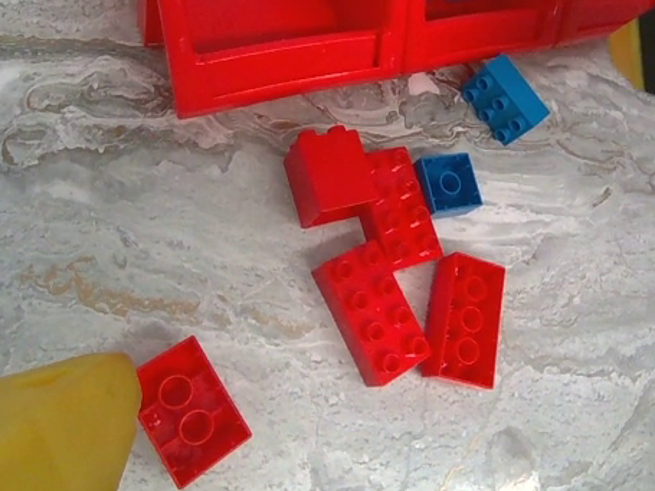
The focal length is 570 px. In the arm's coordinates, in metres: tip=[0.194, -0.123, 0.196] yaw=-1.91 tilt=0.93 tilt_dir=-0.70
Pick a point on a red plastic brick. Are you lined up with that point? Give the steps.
Red plastic brick: at (190, 418)
Going straight down, the gripper lands at: (238, 399)
Error right in the picture: about -0.021 m
Error up in the picture: about -0.007 m
Picture right, in the arm's axes = (cos(yaw), sin(yaw)) = (cos(-1.91), sin(-1.91)) = (-0.333, -0.943)
Picture up, in the arm's axes = (-sin(yaw), cos(yaw)) = (0.943, -0.333)
Move = error right * picture right + error up * picture up = -0.021 * (-0.333, -0.943) + (-0.007) * (0.943, -0.333) = (0.000, 0.022) m
Goal = tip + move = (0.194, -0.123) + (0.000, 0.022) = (0.194, -0.101) m
Distance to move = sqrt(0.000^2 + 0.022^2) = 0.022 m
Lined up (within 0.02 m)? 0.022 >= 0.02, so no
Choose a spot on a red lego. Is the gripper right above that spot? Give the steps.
Red lego: at (468, 288)
Going straight down, the gripper lands at: (238, 399)
Error right in the picture: about 0.108 m
Error up in the picture: about 0.056 m
Picture right, in the arm's axes = (cos(yaw), sin(yaw)) = (cos(-1.91), sin(-1.91)) = (-0.333, -0.943)
Picture up, in the arm's axes = (-sin(yaw), cos(yaw)) = (0.943, -0.333)
Move = error right * picture right + error up * picture up = 0.108 * (-0.333, -0.943) + 0.056 * (0.943, -0.333) = (0.017, -0.120) m
Goal = tip + move = (0.194, -0.123) + (0.017, -0.120) = (0.211, -0.243) m
Distance to move = sqrt(0.017^2 + (-0.120)^2) = 0.121 m
Lined up (within 0.02 m)? 0.121 >= 0.02, so no
